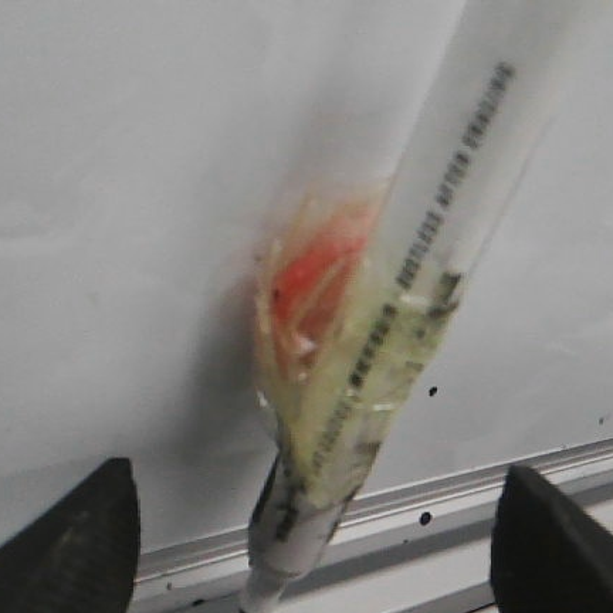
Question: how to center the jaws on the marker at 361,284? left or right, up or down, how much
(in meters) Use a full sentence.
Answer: The in-plane displacement between the gripper axis and the marker at 361,284 amounts to 0.005 metres to the right and 0.042 metres up.

